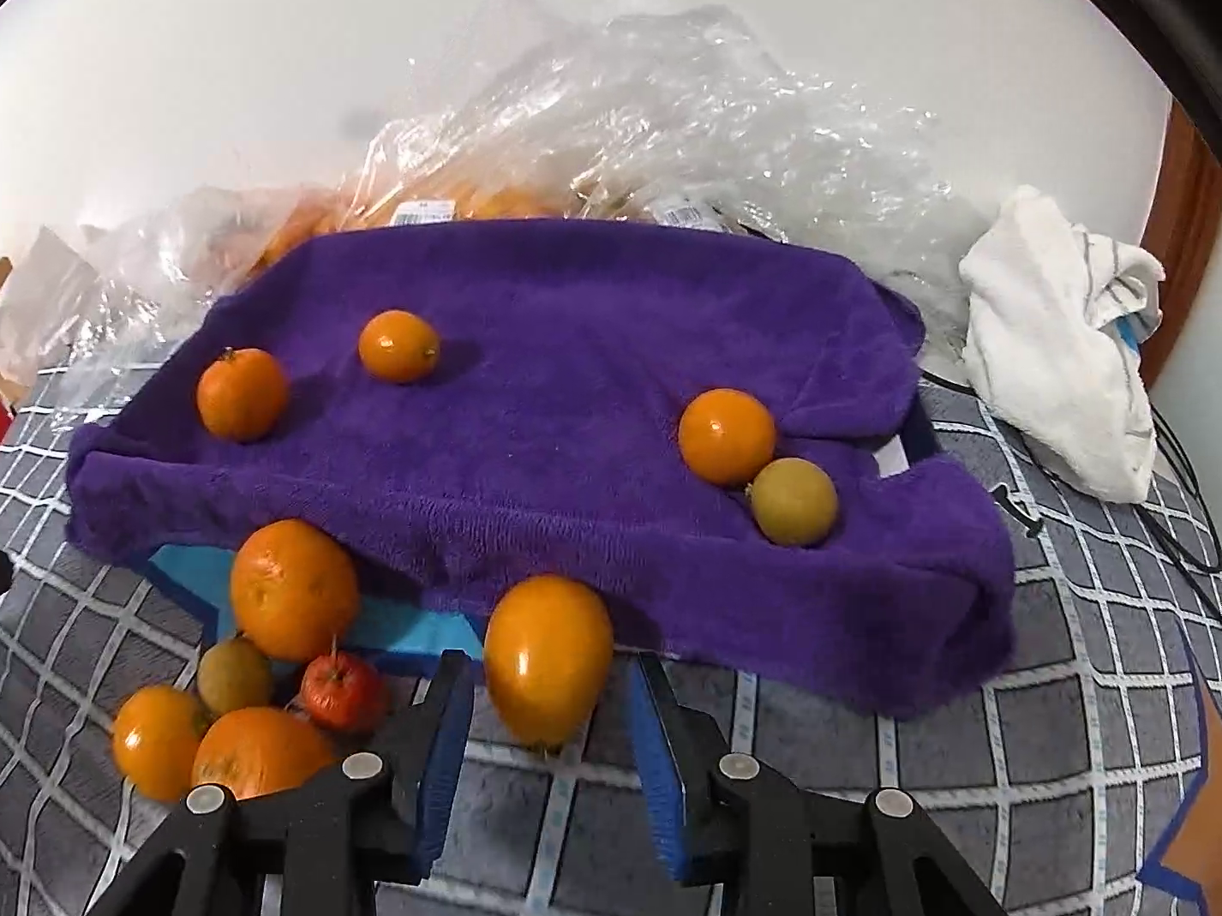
**What width must the gripper clear to close on the yellowish fruit seen at [548, 638]? I need it in cm. A rough figure will do.**
Best guess: 3cm.

**How far do you reckon the yellowish-green fruit seen at [234, 669] is from the yellowish fruit seen at [548, 638]? I need it in cm. A rough figure will do.**
~9cm

